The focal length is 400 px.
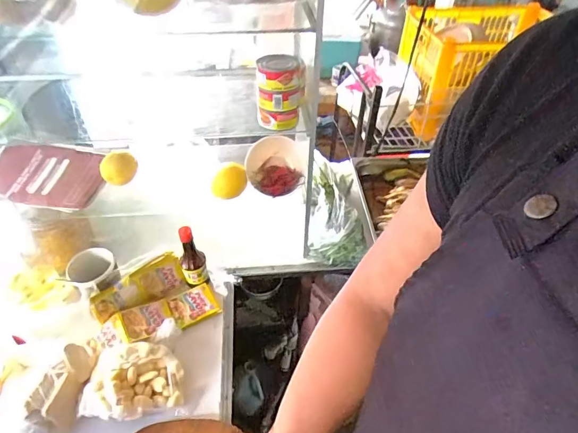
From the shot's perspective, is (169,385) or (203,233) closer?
(169,385)

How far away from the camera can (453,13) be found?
1191mm

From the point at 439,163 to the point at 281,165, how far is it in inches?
18.94

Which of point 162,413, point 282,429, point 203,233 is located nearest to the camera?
point 282,429

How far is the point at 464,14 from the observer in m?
1.212

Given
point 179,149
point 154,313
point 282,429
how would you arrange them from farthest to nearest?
1. point 179,149
2. point 154,313
3. point 282,429

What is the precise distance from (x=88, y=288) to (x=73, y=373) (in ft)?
0.462

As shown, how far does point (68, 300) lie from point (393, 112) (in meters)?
0.863

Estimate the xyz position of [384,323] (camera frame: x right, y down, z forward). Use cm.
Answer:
(9.8, 11.0, 41.0)

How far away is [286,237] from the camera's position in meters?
0.828

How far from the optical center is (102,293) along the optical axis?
0.697 m

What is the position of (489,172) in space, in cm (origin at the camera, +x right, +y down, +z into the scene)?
(12.4, -2.7, 24.7)

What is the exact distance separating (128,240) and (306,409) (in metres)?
0.640

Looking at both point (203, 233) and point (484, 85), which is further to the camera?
point (203, 233)

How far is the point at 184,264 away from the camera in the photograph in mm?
736

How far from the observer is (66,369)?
0.603 metres

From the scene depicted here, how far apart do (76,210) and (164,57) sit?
1.054 ft

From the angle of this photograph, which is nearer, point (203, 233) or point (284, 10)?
point (284, 10)

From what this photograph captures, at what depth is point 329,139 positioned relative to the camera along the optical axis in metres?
2.775

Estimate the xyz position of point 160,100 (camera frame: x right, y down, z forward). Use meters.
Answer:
(-0.279, -0.252, 0.873)

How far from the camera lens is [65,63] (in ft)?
2.540

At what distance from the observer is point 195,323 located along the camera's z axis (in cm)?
73.9

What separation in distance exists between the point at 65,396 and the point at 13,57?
2.079 feet
